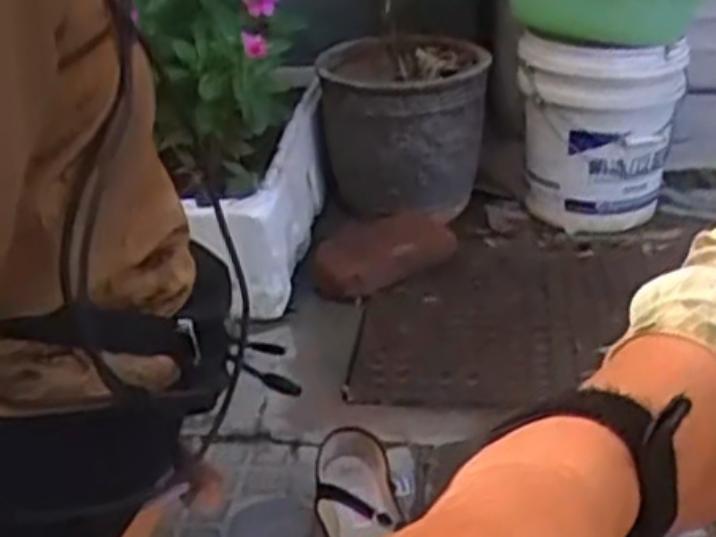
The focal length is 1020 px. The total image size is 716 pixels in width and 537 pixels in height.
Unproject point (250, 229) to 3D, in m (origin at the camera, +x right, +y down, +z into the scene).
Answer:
(-0.146, -0.053, 1.376)

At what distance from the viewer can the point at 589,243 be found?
1625 millimetres

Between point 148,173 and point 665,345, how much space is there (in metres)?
0.420

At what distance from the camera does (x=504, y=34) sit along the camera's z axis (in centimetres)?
177.9

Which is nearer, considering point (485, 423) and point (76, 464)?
point (76, 464)

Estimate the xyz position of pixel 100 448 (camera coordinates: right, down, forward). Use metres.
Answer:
(-0.167, 0.117, 0.661)

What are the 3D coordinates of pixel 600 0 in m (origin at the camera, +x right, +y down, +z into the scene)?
(0.383, -0.422, 1.594)

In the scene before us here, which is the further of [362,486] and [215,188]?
[215,188]

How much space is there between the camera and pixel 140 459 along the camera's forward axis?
2.221ft

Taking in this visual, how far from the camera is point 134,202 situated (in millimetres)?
672

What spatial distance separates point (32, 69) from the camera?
2.266 ft

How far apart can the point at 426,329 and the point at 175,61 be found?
0.505m

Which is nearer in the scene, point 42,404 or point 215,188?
point 42,404

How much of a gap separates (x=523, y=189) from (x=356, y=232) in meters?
0.340

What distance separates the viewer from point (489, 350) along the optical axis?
134.2 centimetres

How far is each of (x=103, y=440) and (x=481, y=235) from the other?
1084 mm

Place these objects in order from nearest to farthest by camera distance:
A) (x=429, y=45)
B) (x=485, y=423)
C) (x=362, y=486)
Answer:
(x=362, y=486), (x=485, y=423), (x=429, y=45)

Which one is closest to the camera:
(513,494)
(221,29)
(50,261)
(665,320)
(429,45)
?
(513,494)

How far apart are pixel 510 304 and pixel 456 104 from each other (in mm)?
335

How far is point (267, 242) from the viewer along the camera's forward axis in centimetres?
140.7

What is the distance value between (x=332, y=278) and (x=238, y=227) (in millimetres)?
197

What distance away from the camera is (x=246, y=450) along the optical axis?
3.954 feet

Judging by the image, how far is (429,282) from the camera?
1520 mm
